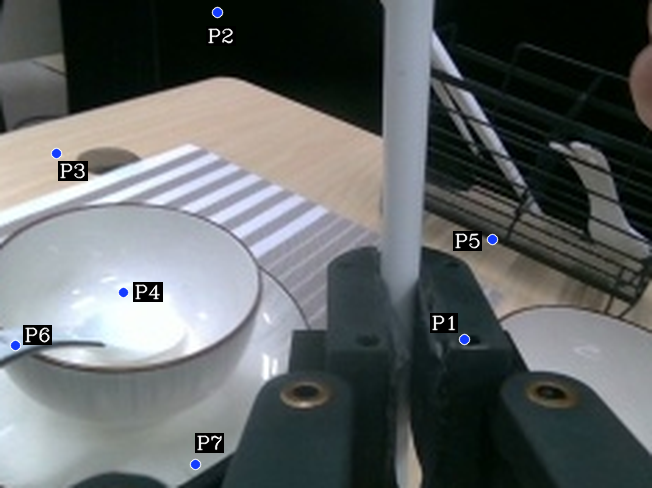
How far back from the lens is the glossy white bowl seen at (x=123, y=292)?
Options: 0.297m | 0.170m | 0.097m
0.297m
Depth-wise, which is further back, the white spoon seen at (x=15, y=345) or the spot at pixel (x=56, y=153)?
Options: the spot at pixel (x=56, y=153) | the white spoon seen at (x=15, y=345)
the spot at pixel (x=56, y=153)
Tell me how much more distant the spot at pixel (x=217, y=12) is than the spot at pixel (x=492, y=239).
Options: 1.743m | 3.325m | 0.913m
0.913m
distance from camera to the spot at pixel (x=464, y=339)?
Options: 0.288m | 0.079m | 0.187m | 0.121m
0.079m
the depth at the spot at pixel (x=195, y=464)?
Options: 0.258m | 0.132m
0.258m
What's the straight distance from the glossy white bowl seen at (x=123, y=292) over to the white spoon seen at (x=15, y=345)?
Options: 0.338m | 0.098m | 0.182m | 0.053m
0.098m
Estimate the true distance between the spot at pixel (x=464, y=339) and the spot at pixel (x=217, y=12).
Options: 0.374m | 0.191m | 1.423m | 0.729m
1.423m
